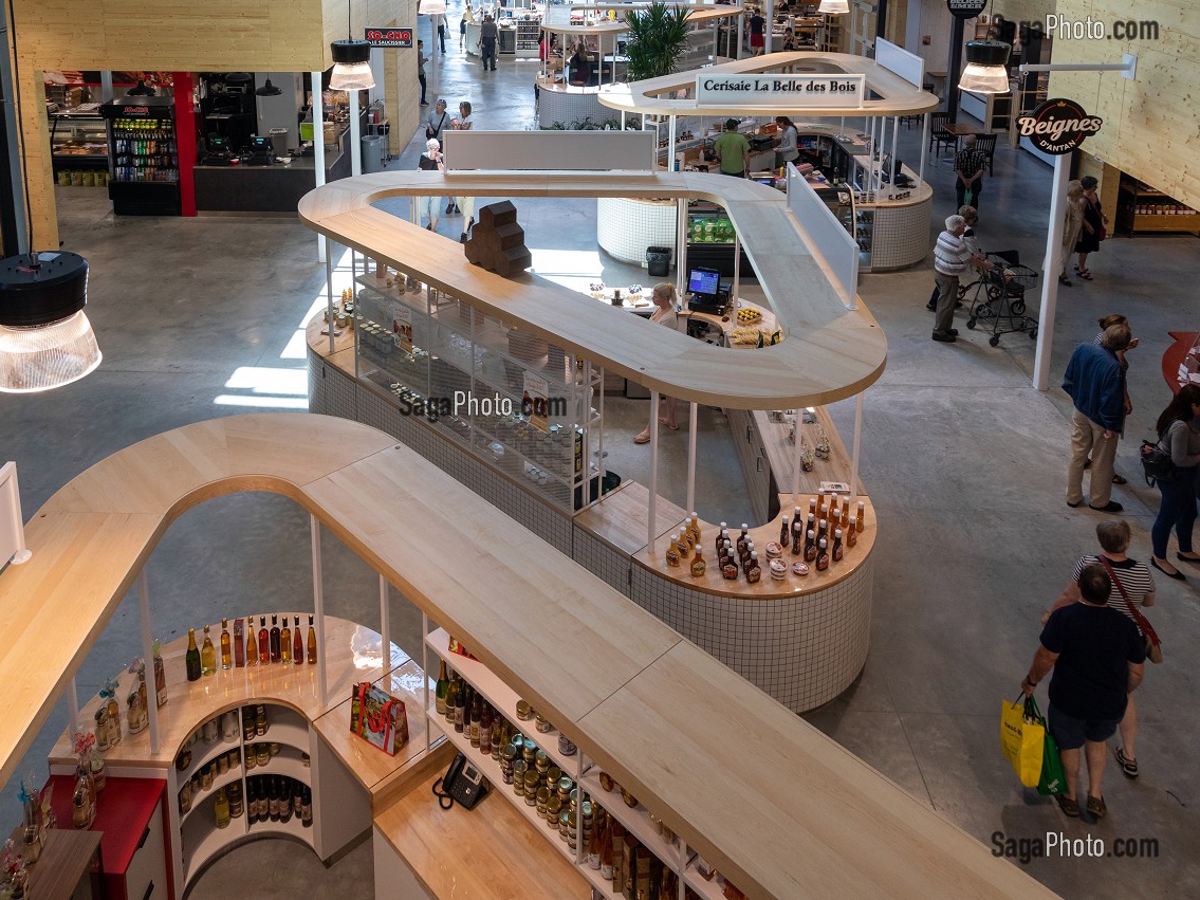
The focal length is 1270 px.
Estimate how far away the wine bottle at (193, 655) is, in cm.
634.4
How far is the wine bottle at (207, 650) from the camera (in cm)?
644.5
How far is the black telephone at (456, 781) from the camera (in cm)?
575.0
